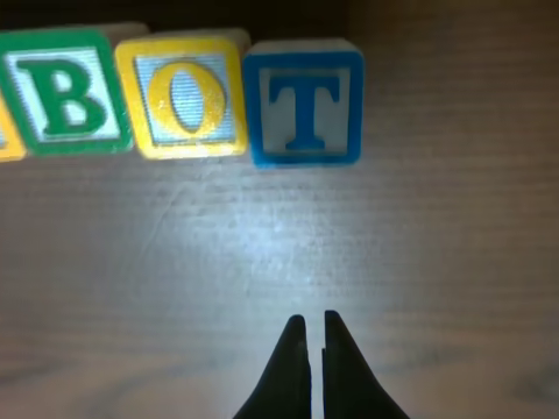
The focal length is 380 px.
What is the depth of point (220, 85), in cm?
9.4
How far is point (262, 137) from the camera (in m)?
0.10
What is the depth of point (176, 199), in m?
0.14
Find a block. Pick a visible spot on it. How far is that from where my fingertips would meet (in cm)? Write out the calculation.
Where the fingertips would meet: pixel (302, 346), depth ≈ 9.5 cm
Block: pixel (303, 75), depth ≈ 9.3 cm
Forward = object depth - fingertip depth = 9.3 - 9.5 = -0.2 cm
Right of the fingertips ≈ 0.0 cm
Down from the fingertips ≈ -6.8 cm
Total distance = √(forward² + right² + down²) = √((-0.2)² + 0.0² + (-6.8)²) = 6.8 cm
